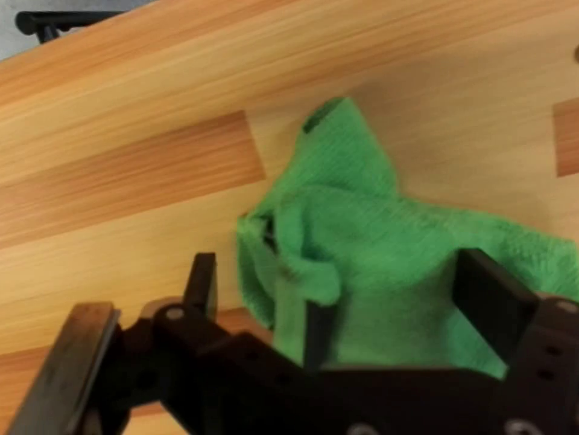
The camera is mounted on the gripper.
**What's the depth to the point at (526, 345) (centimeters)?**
Approximately 9.6 centimeters.

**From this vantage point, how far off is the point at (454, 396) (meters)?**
Approximately 0.089 meters.

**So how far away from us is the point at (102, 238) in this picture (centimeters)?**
Approximately 19.5 centimeters.

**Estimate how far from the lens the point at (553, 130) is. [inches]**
Approximately 6.2 inches.

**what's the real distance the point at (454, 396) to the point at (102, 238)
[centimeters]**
Approximately 16.0 centimeters.

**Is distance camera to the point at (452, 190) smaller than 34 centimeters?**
Yes.

